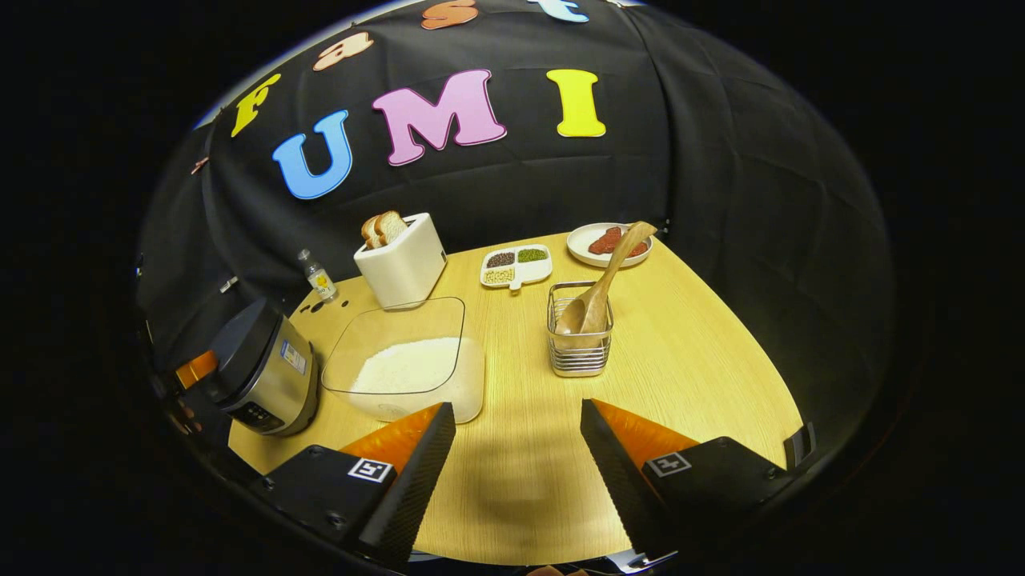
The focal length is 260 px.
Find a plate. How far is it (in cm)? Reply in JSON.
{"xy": [528, 270], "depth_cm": 55.7}
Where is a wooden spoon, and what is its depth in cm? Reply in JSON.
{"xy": [581, 321], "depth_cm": 31.4}
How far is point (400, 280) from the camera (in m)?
0.493
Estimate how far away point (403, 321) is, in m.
0.401
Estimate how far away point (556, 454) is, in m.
0.241
